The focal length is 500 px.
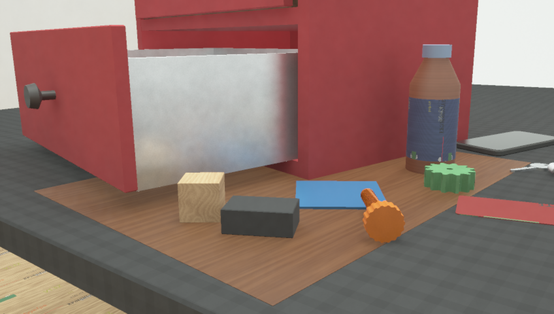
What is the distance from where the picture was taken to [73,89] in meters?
0.496

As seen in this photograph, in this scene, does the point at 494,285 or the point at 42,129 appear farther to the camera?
the point at 42,129

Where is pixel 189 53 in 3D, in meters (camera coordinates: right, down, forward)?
(-0.145, -0.169, 0.829)

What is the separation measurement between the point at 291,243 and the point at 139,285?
11.2 cm

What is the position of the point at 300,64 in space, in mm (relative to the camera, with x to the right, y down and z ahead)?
(24, -94, 514)

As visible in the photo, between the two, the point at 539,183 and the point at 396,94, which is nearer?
the point at 539,183

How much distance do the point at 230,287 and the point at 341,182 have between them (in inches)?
9.29

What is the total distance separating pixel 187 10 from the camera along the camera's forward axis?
2.127 feet

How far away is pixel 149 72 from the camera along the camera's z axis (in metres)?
0.428

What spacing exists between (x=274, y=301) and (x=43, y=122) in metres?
0.439

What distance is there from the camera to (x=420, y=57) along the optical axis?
0.615 meters

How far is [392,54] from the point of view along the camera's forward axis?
581mm

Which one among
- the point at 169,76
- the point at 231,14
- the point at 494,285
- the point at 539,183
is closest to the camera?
the point at 494,285

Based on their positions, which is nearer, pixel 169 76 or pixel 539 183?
pixel 169 76

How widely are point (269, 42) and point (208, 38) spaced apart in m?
0.133

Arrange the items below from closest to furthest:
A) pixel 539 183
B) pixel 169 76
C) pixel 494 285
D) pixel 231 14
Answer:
pixel 494 285
pixel 169 76
pixel 539 183
pixel 231 14

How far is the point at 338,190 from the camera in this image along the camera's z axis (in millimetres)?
485

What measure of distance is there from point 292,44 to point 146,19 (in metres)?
0.308

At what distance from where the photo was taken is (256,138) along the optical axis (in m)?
0.512

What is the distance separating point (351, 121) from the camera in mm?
557

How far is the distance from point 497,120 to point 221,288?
751mm

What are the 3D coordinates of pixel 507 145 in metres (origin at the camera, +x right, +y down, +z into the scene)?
(0.299, -0.015, 0.651)

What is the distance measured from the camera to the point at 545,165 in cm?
56.5
